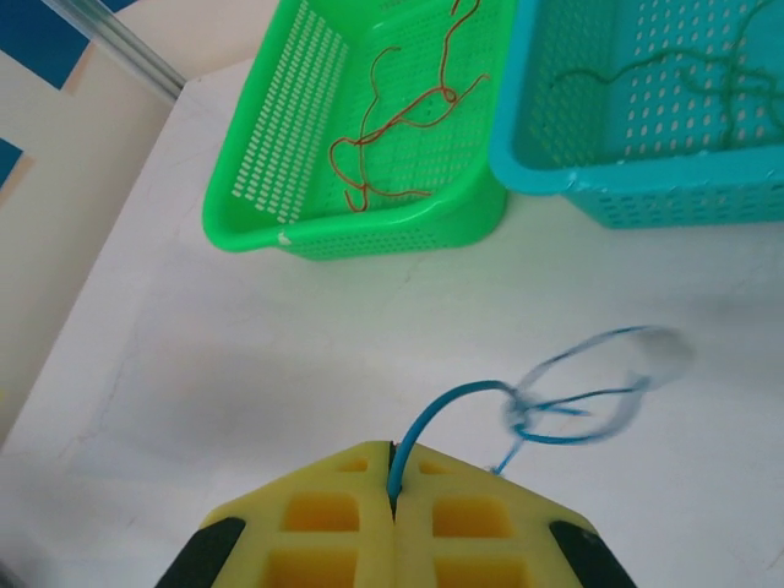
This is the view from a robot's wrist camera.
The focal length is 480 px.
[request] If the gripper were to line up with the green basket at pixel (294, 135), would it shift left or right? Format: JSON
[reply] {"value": "left"}
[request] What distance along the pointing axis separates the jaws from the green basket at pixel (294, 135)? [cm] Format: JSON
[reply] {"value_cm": 42.0}
